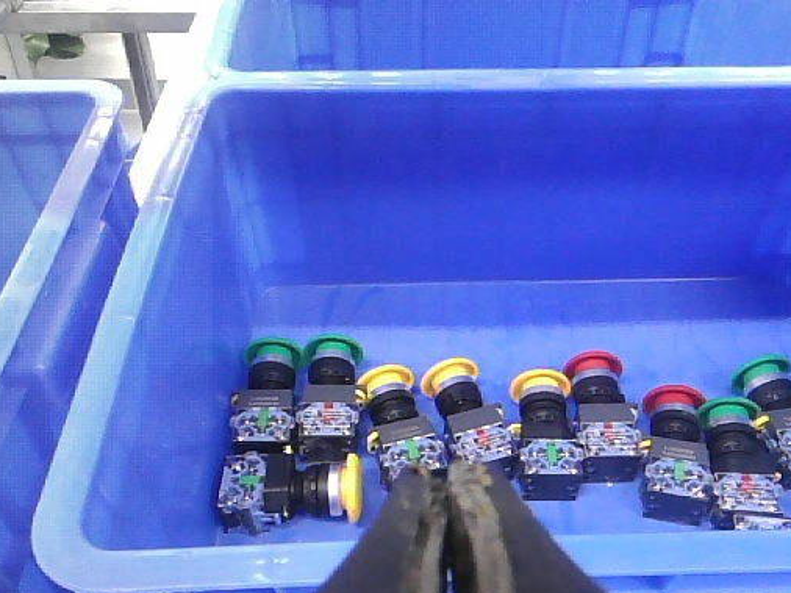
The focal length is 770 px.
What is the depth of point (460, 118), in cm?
47.0
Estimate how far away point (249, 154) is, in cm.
47.9
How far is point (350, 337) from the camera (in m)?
0.532
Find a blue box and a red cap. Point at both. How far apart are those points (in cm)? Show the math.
Blue box: pixel (688, 222), depth ≈ 54.0 cm
Red cap: pixel (674, 391), depth ≈ 46.6 cm
Offset across the image ≈ 11.8 cm
Depth offset = 54.0 - 46.6 = 7.4 cm
Total distance = sqrt(offset across the image^2 + depth offset^2) = sqrt(11.8^2 + 7.4^2) = 13.9 cm
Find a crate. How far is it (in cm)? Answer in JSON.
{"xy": [264, 35], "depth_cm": 59.2}
